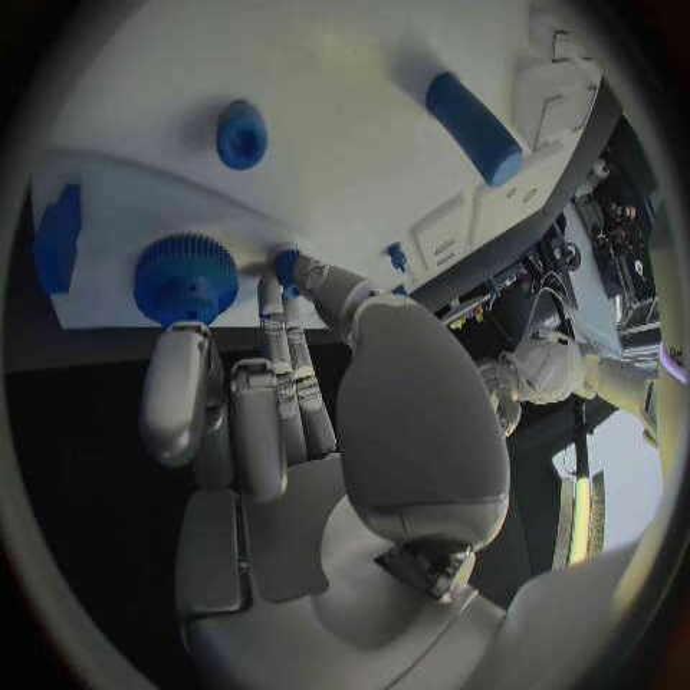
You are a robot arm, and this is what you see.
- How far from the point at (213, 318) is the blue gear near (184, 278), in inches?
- 1.2 in
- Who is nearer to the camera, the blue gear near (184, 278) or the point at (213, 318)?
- the blue gear near (184, 278)
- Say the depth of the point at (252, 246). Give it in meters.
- 0.101 m
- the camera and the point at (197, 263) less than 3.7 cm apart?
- no
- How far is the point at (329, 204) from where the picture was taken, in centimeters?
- 9.6 cm
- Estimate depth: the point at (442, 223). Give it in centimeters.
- 14.3 cm
